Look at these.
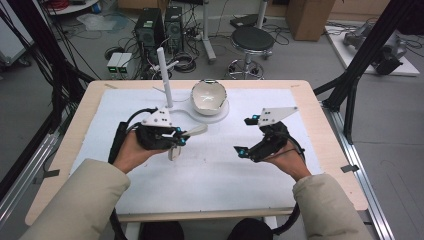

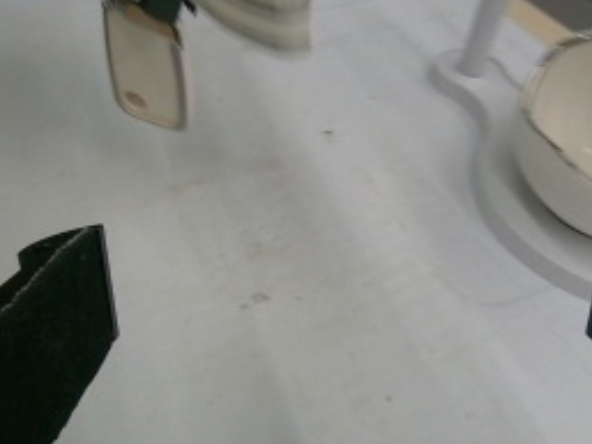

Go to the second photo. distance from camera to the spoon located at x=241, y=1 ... 16.6 cm
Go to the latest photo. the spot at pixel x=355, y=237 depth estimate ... 30.0 cm
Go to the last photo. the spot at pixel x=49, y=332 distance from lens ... 7.0 cm
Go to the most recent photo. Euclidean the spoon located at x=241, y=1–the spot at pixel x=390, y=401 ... 18.5 cm
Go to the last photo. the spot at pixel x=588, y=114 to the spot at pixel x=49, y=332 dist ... 32.8 cm
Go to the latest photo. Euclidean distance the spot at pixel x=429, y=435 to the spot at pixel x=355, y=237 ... 11.7 cm
